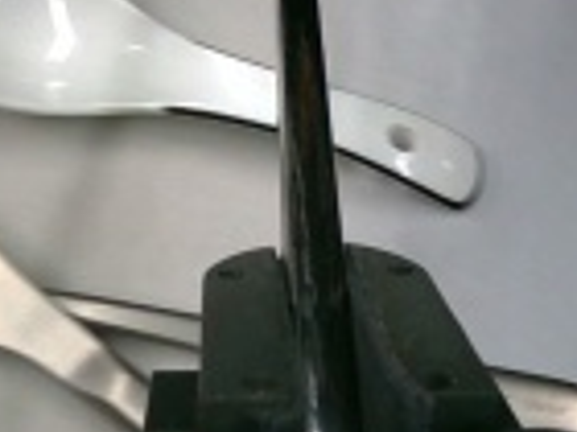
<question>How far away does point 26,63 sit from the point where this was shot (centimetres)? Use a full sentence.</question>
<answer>The depth of point 26,63 is 19.1cm.</answer>
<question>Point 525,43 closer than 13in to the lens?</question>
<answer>yep</answer>
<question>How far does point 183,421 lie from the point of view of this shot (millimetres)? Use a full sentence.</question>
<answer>From where the picture was taken, point 183,421 is about 84mm away.</answer>
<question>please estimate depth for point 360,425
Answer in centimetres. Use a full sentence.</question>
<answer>Point 360,425 has a depth from the camera of 8.6cm.</answer>
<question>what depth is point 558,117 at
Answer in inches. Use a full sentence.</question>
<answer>In this image, the depth of point 558,117 is roughly 8.3in.</answer>
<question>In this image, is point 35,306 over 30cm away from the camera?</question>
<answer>nope</answer>
